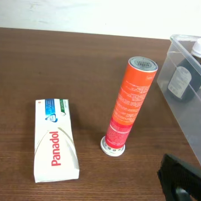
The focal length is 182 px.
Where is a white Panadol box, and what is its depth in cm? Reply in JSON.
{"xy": [56, 140], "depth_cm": 22.6}
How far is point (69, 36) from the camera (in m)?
0.539
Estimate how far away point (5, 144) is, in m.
0.250
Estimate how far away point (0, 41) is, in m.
0.480
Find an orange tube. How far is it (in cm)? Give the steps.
Location: (129, 103)
Endpoints: (115, 102), (139, 110)
Span in the image = sqrt((139 - 115)^2 + (110 - 102)^2) = 25 px
Real span ≈ 2.7 cm
Distance = focal length * real span / span in the image = 182 * 2.7 / 25 = 19.7 cm
